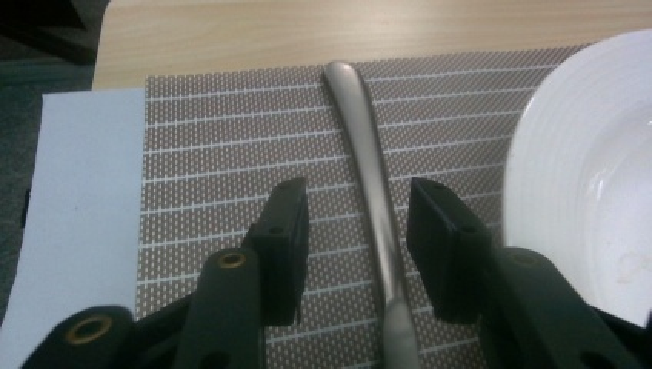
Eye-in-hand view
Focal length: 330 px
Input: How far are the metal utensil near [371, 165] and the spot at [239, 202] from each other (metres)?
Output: approx. 0.053 m
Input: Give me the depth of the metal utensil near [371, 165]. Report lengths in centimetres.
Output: approx. 13.4 cm
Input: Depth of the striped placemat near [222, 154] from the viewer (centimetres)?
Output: approx. 13.3 cm
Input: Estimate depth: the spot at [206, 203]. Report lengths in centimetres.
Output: approx. 12.4 cm
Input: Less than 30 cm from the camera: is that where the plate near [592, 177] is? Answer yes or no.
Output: yes
